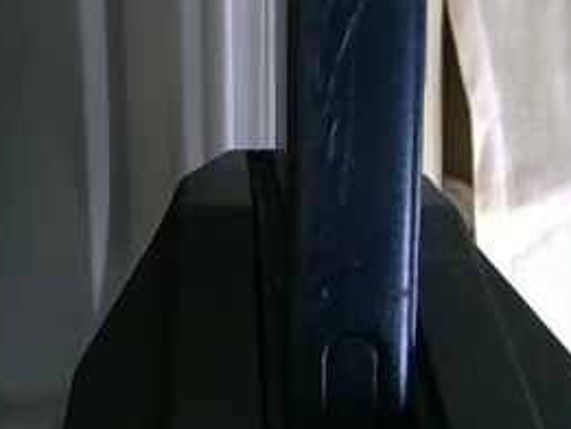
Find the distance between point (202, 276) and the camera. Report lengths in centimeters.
7.0 cm or so.

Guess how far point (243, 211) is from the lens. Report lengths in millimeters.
The camera is 75 mm from point (243, 211).

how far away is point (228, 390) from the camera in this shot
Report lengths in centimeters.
Its depth is about 6.5 cm.

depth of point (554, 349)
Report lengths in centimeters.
It's 7.4 cm away.

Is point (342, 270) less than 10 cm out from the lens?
Yes.

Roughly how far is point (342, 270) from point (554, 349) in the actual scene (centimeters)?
Roughly 2.4 cm in a straight line.

